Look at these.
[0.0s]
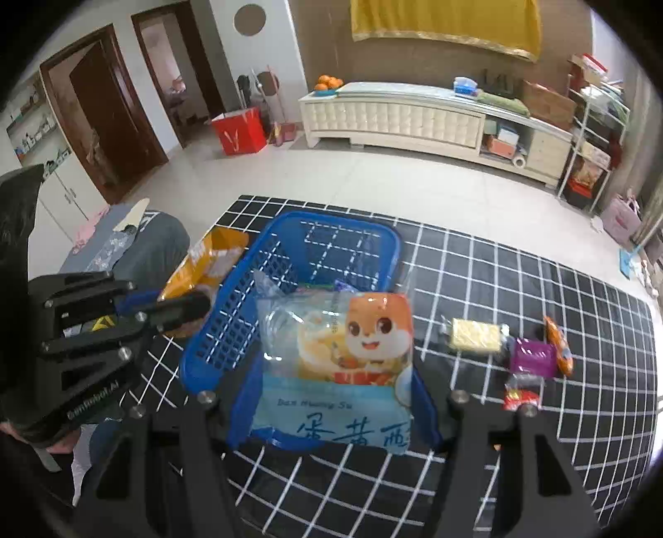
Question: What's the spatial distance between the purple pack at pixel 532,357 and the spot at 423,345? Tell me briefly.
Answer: 0.163 meters or so.

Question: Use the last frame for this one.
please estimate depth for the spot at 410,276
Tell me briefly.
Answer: 0.393 meters or so.

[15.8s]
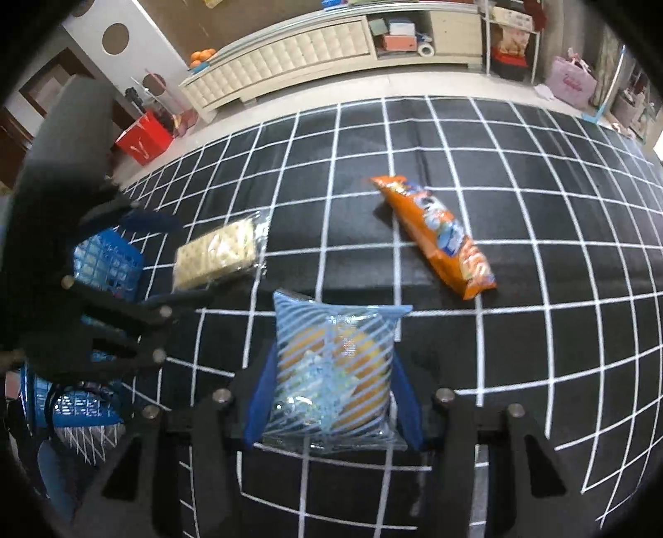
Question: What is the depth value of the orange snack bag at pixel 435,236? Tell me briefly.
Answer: Estimated at 0.155 meters.

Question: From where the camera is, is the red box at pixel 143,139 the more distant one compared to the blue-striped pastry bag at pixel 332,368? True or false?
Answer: true

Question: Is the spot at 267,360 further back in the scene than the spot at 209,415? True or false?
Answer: true

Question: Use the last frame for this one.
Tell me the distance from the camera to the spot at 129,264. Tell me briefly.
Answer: Approximately 0.241 meters.

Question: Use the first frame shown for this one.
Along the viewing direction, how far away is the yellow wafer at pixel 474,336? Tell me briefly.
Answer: Around 0.305 meters.

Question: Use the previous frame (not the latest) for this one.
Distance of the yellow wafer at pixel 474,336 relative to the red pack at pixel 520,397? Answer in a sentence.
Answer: It comes to 0.118 meters.

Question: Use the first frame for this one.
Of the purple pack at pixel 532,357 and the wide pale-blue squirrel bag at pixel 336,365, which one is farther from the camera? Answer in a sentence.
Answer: The purple pack is further.

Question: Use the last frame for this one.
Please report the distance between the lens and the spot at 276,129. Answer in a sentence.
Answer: The camera is 0.273 meters from the spot at 276,129.

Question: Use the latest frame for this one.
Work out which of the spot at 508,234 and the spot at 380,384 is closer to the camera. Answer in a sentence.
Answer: Pretty sure it's the spot at 380,384.

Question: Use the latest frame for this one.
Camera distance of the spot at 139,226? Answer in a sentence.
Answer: The camera is 0.160 meters from the spot at 139,226.

